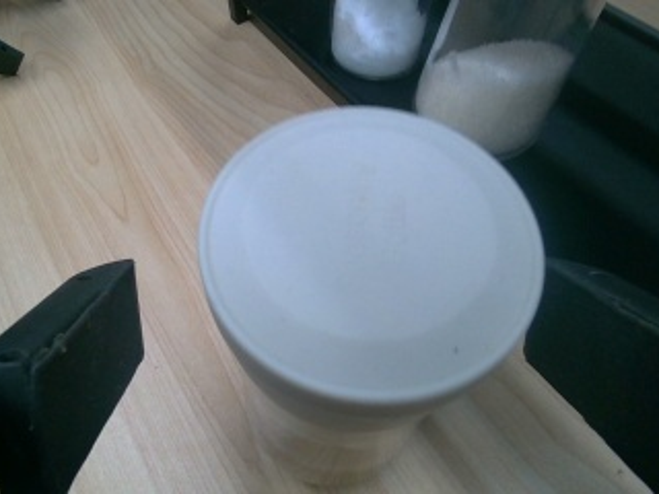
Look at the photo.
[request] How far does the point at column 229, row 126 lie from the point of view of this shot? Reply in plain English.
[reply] The point at column 229, row 126 has a depth from the camera of 27.5 centimetres.
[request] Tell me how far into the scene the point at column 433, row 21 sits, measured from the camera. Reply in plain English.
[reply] The depth of the point at column 433, row 21 is 31.1 centimetres.
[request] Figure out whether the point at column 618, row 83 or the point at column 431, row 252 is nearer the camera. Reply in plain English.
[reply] Out of the point at column 431, row 252 and the point at column 618, row 83, closest to the camera is the point at column 431, row 252.
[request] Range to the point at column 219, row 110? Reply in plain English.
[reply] The image puts the point at column 219, row 110 at a depth of 28.2 centimetres.
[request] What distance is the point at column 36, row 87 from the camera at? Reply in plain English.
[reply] From the lens, the point at column 36, row 87 is about 28.6 centimetres away.
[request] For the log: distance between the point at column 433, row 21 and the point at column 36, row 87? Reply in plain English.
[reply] The segment joining the point at column 433, row 21 and the point at column 36, row 87 has a length of 27.4 centimetres.
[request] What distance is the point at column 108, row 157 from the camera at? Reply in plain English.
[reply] Relative to the camera, the point at column 108, row 157 sits at a depth of 25.8 centimetres.
